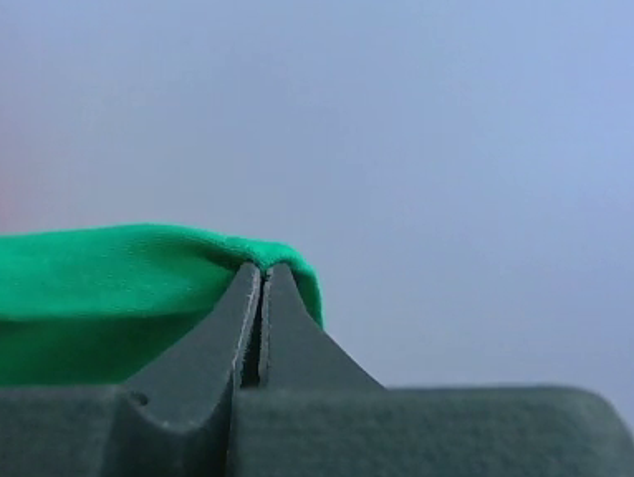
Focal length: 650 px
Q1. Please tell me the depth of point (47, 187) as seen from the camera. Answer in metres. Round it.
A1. Estimated at 0.89m.

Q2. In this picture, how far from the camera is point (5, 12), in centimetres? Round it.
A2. 81cm or so.

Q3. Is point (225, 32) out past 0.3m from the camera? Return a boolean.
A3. True

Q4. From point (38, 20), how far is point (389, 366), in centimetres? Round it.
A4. 62cm

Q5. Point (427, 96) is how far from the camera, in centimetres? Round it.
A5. Its depth is about 68cm.

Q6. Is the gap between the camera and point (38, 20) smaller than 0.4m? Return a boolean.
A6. False

